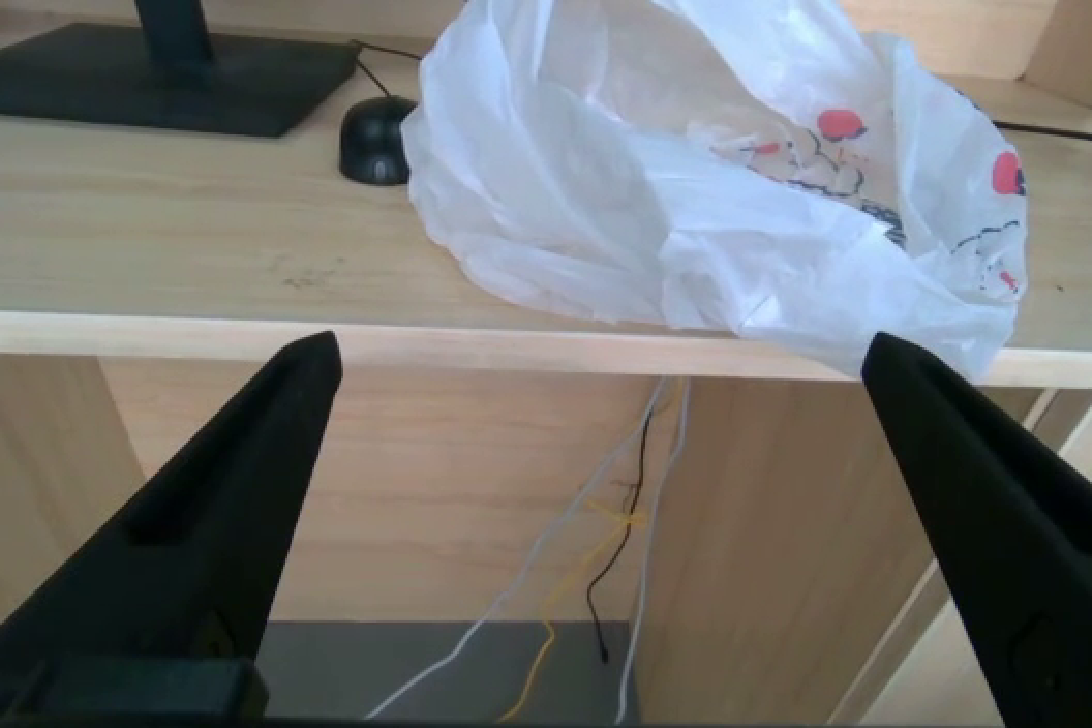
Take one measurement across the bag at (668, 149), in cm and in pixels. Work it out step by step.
Actual span ≈ 28.5 cm
Edge pixels: (419, 100), (1026, 221)
Apparent span = √((1026 - 419)² + (221 - 100)²) = 619 px
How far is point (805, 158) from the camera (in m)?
0.414
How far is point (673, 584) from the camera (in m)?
0.891
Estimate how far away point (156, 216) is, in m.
0.326
